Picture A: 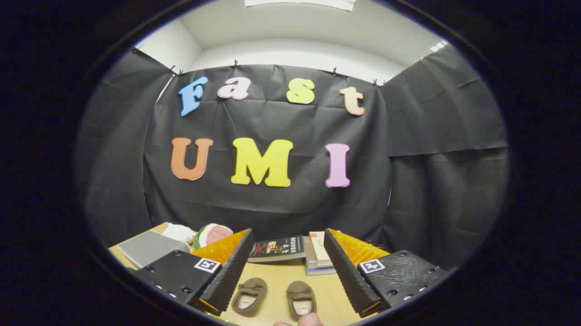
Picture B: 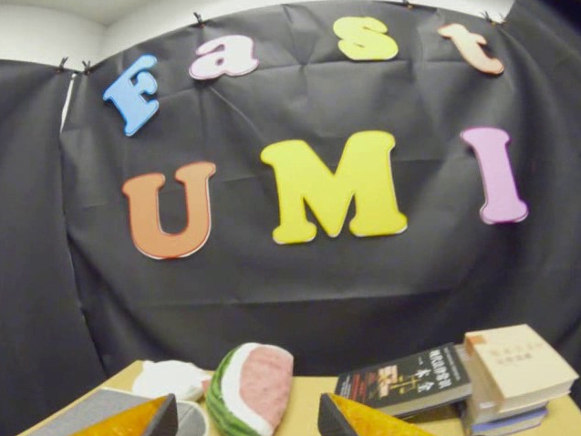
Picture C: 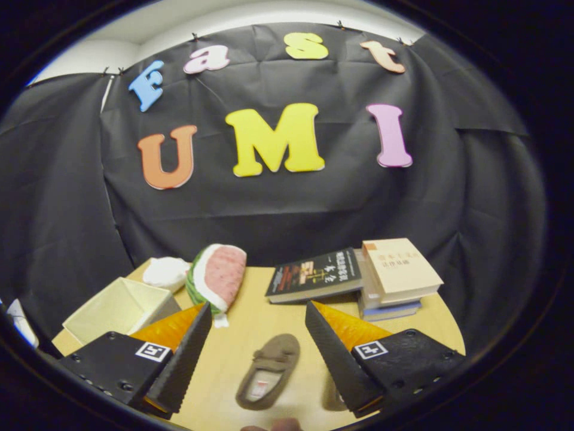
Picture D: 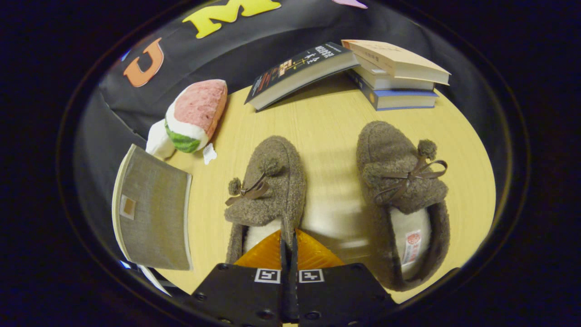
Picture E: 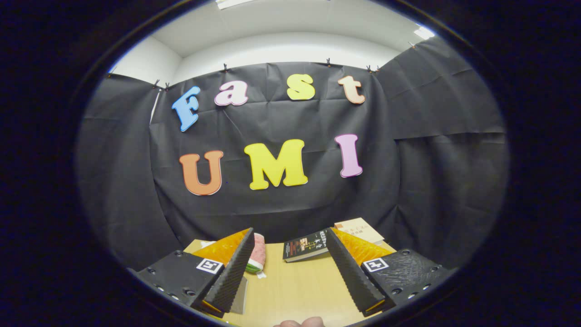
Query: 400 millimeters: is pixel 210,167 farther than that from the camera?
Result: Yep.
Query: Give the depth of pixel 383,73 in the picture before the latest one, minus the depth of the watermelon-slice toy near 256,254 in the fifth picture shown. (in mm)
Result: -365 millimeters.
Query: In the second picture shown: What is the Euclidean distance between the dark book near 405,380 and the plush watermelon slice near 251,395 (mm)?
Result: 284 millimeters.
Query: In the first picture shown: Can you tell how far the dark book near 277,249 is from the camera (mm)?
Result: 519 millimeters.
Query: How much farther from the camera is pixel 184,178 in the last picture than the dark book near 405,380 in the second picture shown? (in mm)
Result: 361 millimeters.
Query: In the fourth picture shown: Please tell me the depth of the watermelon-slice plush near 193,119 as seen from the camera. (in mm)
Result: 248 millimeters.
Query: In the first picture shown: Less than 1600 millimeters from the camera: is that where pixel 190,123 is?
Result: Yep.
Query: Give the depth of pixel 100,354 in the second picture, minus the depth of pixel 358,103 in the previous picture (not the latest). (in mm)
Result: 605 millimeters.
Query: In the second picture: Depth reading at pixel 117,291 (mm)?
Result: 846 millimeters.
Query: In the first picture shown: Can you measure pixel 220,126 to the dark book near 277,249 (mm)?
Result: 858 millimeters.
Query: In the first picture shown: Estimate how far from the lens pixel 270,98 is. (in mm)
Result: 870 millimeters.
